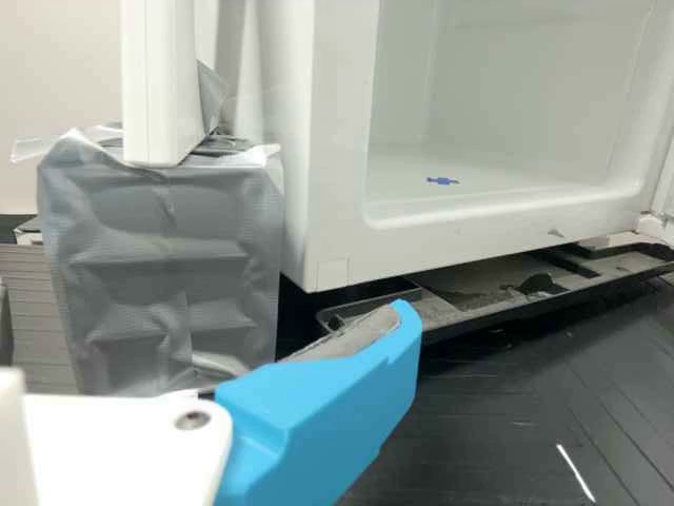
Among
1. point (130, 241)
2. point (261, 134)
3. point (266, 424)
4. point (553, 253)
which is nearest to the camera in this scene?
point (266, 424)

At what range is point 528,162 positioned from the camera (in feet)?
1.45

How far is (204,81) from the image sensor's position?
238 mm

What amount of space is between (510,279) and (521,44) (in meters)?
0.26

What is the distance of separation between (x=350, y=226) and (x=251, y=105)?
0.10 meters

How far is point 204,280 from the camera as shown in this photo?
0.21 m

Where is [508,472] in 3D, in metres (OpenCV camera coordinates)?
(0.068, 0.090, 0.190)

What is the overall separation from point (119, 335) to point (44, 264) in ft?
0.74

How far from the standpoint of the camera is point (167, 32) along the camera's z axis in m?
0.18

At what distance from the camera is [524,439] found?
20.8 cm

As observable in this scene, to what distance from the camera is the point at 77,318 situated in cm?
19.9

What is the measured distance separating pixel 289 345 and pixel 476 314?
107 mm

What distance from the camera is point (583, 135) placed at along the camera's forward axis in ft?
1.30

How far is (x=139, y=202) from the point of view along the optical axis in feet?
0.62

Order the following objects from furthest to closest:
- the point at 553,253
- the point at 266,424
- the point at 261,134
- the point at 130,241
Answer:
the point at 553,253 > the point at 261,134 > the point at 130,241 > the point at 266,424

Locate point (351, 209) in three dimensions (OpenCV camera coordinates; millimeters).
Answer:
(5, -23, 240)

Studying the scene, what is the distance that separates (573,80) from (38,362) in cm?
44.6

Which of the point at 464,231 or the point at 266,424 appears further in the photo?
the point at 464,231

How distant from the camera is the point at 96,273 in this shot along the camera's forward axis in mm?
194

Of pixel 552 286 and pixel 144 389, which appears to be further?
pixel 552 286

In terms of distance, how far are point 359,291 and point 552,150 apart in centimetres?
26.1

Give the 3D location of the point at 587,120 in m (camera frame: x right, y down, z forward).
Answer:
(0.208, -0.112, 0.394)

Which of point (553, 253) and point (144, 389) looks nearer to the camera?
point (144, 389)
